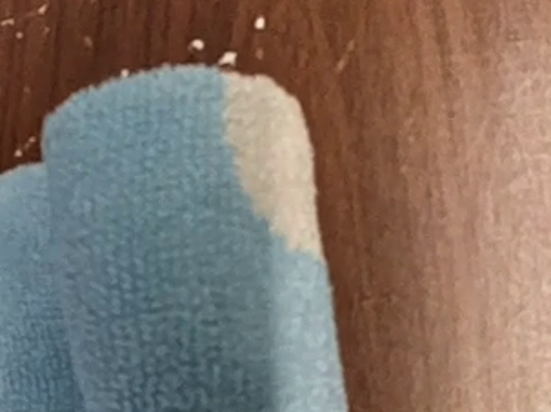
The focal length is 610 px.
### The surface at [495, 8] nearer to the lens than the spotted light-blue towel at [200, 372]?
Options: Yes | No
No

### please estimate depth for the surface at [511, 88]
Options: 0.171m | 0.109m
0.109m

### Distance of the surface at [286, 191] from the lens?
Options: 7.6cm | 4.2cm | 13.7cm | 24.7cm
7.6cm

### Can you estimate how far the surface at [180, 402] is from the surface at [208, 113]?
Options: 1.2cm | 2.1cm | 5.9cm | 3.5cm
3.5cm

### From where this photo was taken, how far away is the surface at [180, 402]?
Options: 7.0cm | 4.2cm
7.0cm

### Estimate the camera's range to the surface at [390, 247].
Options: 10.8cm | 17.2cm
10.8cm

